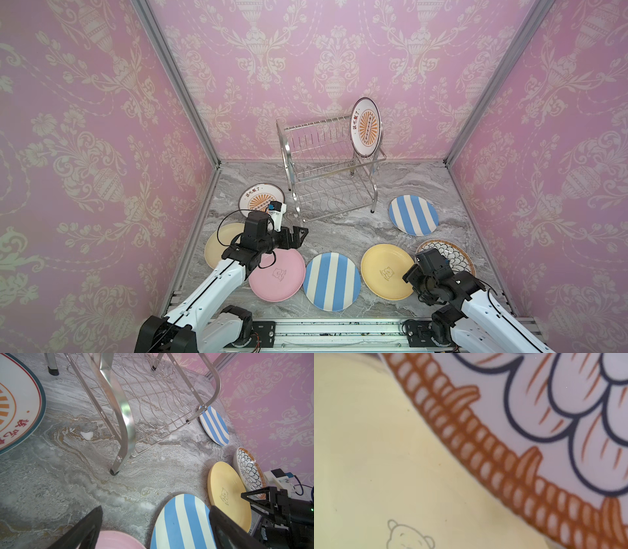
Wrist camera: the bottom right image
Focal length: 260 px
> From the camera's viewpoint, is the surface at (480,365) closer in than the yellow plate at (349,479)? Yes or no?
yes
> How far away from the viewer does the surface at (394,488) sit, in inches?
around 5.6 inches
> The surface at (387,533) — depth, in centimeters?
around 15.6 centimeters
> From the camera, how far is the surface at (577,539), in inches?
around 2.3 inches
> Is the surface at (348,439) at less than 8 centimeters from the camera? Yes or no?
no
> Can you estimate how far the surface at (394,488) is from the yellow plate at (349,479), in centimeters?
around 3.0 centimeters
